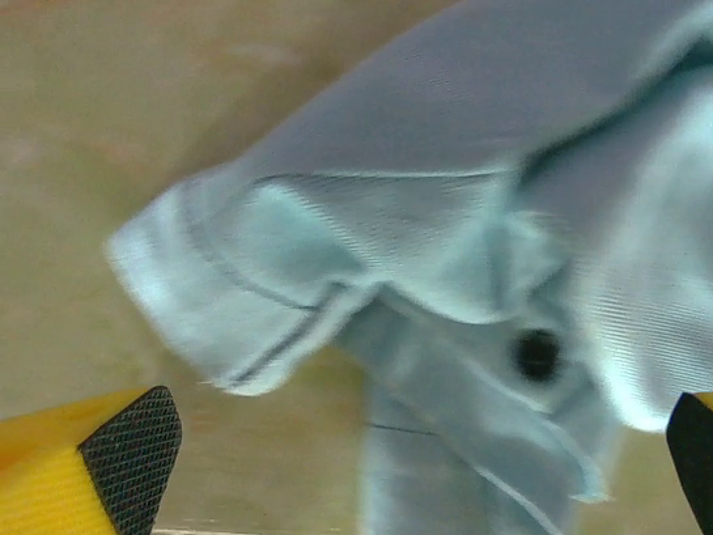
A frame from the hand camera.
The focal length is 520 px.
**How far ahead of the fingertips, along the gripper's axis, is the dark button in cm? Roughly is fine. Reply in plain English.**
Approximately 8 cm.

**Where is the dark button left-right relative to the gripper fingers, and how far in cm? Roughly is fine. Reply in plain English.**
My estimate is 4 cm right.

